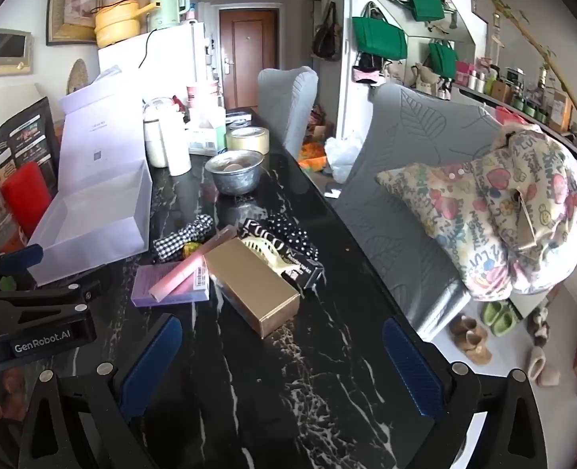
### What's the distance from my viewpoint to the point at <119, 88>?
It's 40.1 cm away.

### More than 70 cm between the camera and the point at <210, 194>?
No

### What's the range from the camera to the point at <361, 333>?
It's 21.7 cm away.

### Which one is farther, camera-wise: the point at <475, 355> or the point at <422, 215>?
The point at <475, 355> sits farther back.

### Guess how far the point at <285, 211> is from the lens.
About 37.0 cm.

